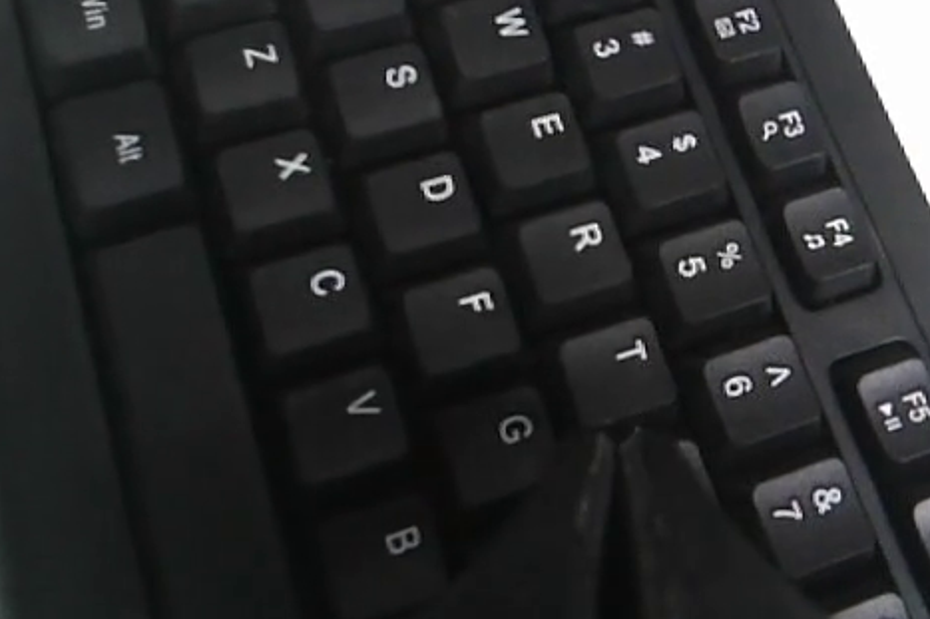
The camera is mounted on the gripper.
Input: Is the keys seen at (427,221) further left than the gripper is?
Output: Yes
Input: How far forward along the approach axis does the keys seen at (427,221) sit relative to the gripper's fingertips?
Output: About 3.8 cm
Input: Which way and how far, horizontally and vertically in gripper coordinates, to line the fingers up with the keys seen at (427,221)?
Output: Left 2.7 cm; up 3.1 cm
